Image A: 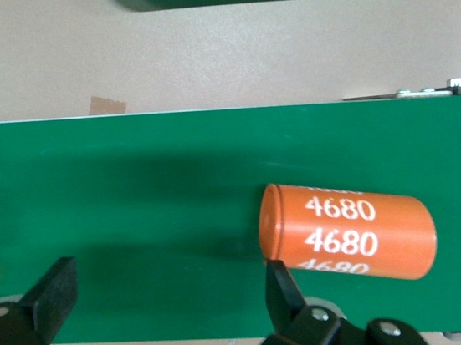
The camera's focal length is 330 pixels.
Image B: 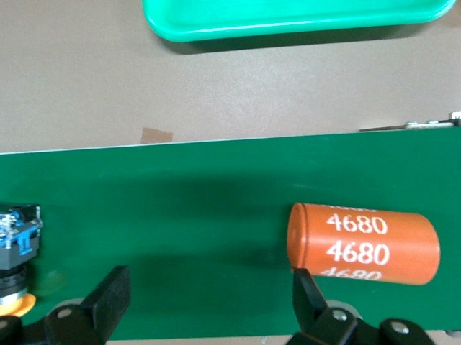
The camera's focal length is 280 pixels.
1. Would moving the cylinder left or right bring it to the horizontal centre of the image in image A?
Left.
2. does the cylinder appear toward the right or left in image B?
Right.
